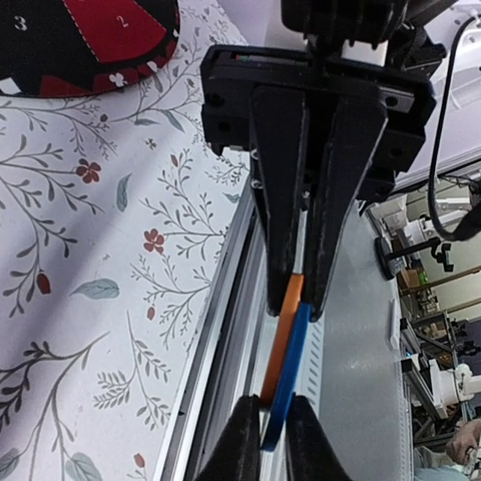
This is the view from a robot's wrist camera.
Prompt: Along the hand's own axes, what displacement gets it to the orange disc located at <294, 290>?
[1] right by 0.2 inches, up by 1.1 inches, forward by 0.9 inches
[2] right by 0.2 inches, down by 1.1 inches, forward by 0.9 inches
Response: [1] right by 0.2 inches, up by 1.1 inches, forward by 0.9 inches

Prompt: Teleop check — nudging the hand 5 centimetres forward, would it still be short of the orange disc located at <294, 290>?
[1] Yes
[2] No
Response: [2] No

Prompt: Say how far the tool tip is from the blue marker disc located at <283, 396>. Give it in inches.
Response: 0.5 inches

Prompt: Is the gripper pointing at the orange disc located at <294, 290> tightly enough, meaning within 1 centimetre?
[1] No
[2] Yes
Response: [1] No

